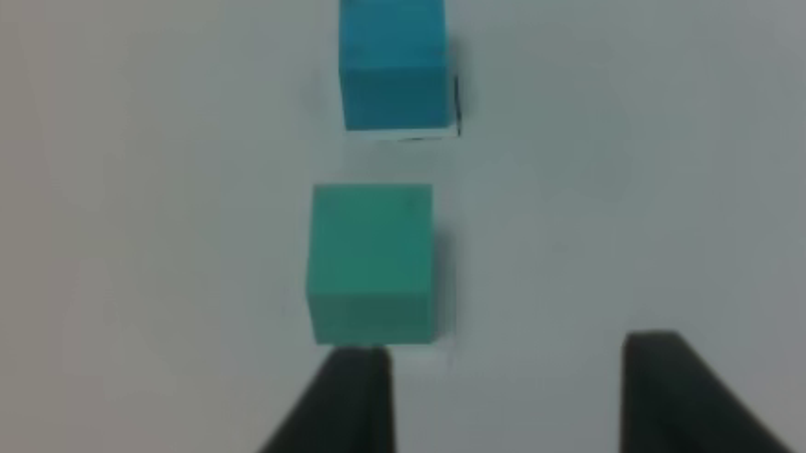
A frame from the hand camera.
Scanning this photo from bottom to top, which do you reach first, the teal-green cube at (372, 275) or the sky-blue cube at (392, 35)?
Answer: the teal-green cube
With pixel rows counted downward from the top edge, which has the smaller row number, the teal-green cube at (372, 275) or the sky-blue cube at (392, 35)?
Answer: the sky-blue cube
